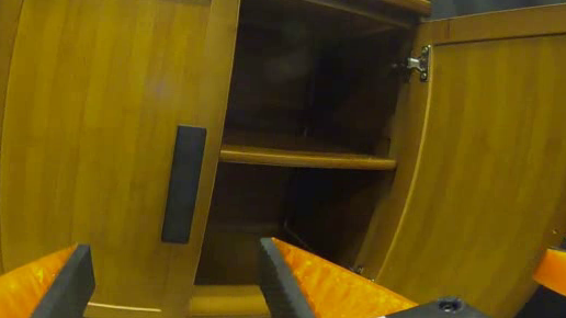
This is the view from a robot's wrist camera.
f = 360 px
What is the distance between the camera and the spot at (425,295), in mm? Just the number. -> 452
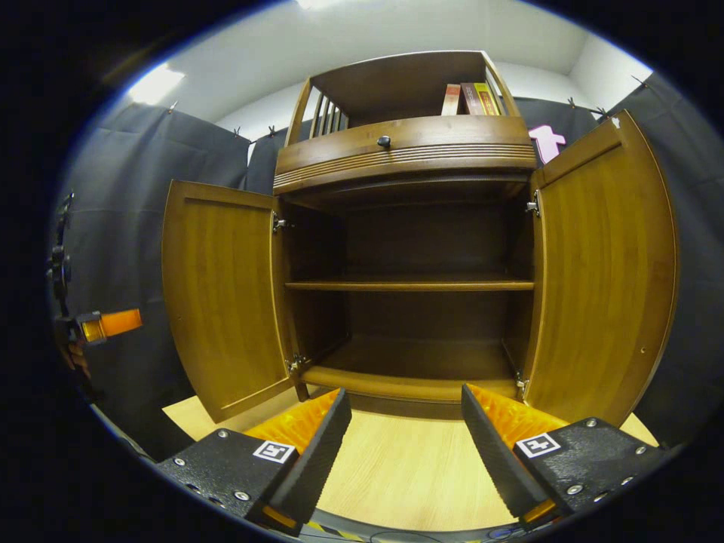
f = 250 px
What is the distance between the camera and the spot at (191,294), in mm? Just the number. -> 350
